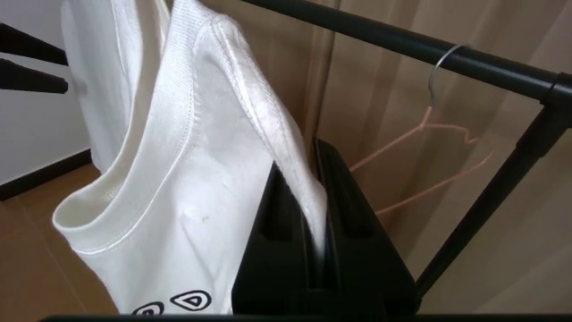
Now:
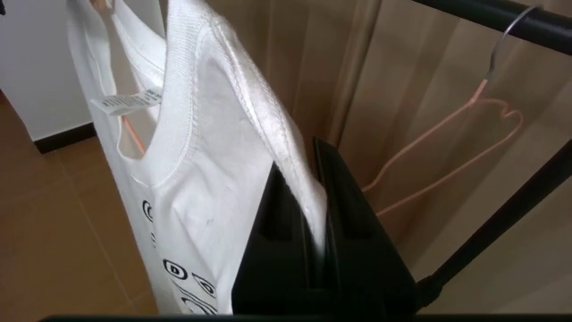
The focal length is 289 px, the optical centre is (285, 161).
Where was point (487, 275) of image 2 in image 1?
[464, 276]
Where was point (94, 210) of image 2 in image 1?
[63, 256]
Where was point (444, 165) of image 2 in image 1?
[411, 176]
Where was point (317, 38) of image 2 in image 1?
[280, 66]
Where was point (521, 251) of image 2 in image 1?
[490, 251]
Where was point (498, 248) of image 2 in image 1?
[470, 250]
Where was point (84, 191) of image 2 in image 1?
[51, 237]
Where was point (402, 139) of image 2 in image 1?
[370, 155]
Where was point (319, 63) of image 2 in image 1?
[284, 89]
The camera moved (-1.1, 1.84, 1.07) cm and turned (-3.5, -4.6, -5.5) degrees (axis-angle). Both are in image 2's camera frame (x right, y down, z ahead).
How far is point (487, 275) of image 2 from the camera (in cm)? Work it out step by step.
Match in image 1: (464, 276)
Lens distortion: small
With the camera's turn undone = (464, 276) rotated by (3.5, 4.6, 5.5) degrees = (481, 280)
Shift in x = 481 - 487 = -6 px, too small to triangulate
Estimated depth ≈ 77.9 cm
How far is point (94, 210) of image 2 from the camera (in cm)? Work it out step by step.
Match in image 1: (63, 256)
Lens distortion: small
With the camera's turn undone = (63, 256) rotated by (3.5, 4.6, 5.5) degrees = (94, 213)
Shift in y = 213 - 210 = 3 px, too small to triangulate
Estimated depth ≈ 135.1 cm
